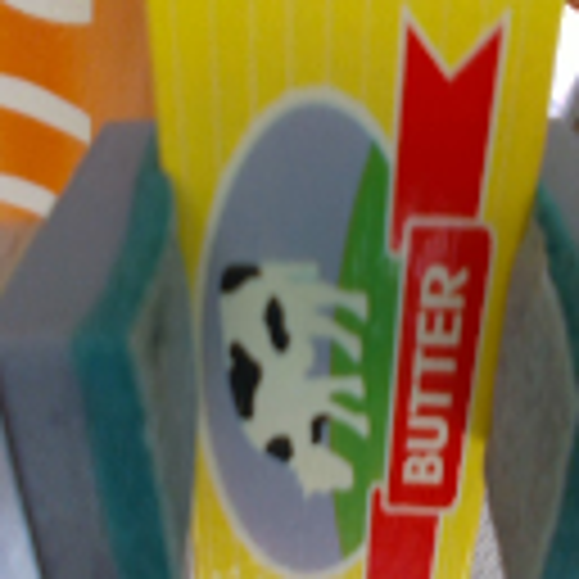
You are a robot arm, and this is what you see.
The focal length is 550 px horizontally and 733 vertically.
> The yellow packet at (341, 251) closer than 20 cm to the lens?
Yes.
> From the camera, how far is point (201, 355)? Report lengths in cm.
7.9 cm.
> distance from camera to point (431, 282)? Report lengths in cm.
7.5 cm.
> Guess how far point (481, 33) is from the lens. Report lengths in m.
0.064 m.
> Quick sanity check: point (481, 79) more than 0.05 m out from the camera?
Yes.
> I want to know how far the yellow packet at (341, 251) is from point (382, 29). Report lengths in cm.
2.1 cm.
